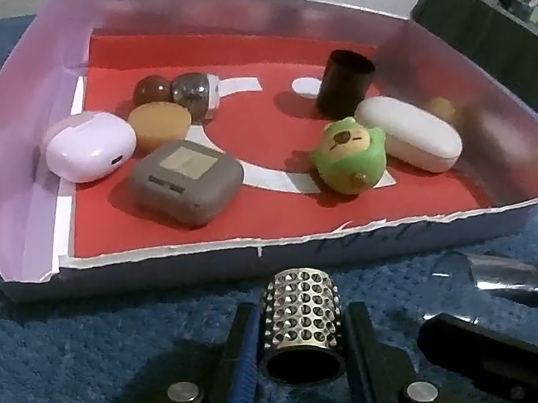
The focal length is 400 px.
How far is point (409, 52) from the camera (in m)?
0.347
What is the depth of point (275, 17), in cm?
30.5
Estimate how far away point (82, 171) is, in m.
0.178
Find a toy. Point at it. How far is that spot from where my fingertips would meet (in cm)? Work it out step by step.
Where the fingertips would meet: at (298, 318), depth ~ 13.1 cm
Toy: at (347, 157), depth ~ 21.4 cm
Ahead = object depth - fingertip depth = 21.4 - 13.1 = 8.3 cm
Right of the fingertips ~ 2.7 cm
Down from the fingertips ~ -6.5 cm
Distance = sqrt(ahead**2 + right**2 + down**2) = sqrt(8.3**2 + 2.7**2 + (-6.5)**2) = 10.9 cm
